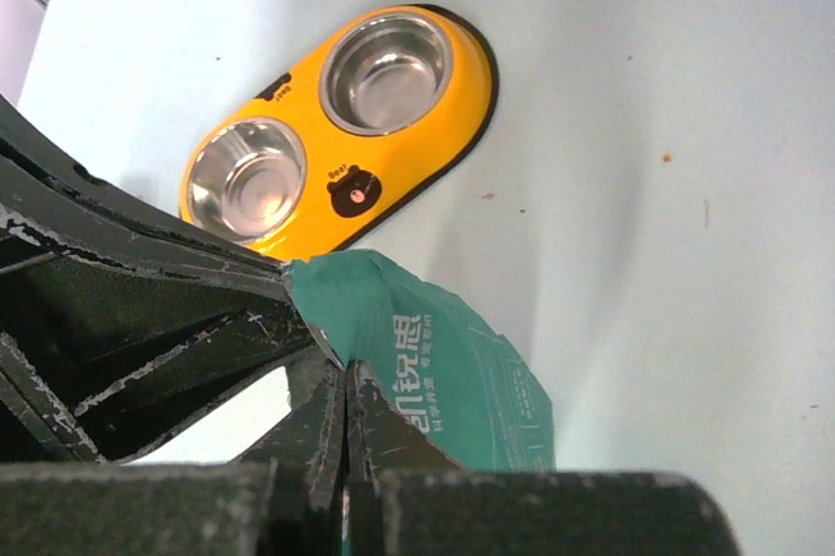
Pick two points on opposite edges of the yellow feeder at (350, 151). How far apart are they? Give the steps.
Real size ≈ 18.5 cm
Endpoints: (288, 71), (395, 208)
Size in the image = √((395 - 288)² + (208 - 71)²) = 174 px
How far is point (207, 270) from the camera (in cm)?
13.4
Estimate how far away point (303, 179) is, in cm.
53.5
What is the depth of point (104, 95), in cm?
72.3
